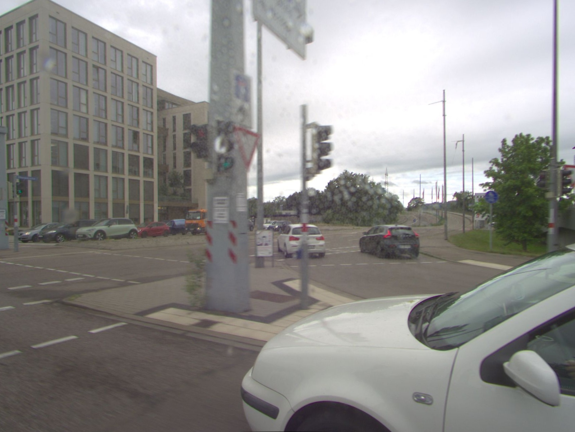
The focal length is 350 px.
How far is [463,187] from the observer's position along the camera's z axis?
42.2 m

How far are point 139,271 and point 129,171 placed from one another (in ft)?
148

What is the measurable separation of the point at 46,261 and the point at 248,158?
10993mm

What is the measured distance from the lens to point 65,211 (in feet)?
143

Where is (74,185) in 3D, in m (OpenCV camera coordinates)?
(-26.92, -3.71, 44.16)

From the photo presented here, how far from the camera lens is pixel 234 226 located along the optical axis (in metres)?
5.82

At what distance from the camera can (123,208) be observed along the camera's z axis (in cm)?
5072

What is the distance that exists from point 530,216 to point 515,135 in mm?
6393

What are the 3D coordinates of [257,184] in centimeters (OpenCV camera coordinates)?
(-105, -105, 1217)

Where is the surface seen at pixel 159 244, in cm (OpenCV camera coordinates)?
(-763, 162, 2085)

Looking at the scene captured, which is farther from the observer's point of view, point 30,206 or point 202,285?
point 30,206

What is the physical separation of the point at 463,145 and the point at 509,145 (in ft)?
53.7

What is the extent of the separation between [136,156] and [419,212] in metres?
59.9

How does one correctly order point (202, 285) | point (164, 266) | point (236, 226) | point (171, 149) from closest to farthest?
point (236, 226) → point (202, 285) → point (164, 266) → point (171, 149)

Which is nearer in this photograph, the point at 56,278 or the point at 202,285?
the point at 202,285

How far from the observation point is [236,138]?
18.5 ft

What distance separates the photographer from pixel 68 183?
43.7 meters

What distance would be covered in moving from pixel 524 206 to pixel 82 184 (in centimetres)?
4783

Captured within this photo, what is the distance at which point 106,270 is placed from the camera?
10928 mm

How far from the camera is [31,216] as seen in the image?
139ft

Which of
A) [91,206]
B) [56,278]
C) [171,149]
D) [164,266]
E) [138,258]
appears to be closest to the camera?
[56,278]

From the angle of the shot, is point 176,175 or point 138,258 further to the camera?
point 176,175

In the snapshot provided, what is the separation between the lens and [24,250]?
1643 cm
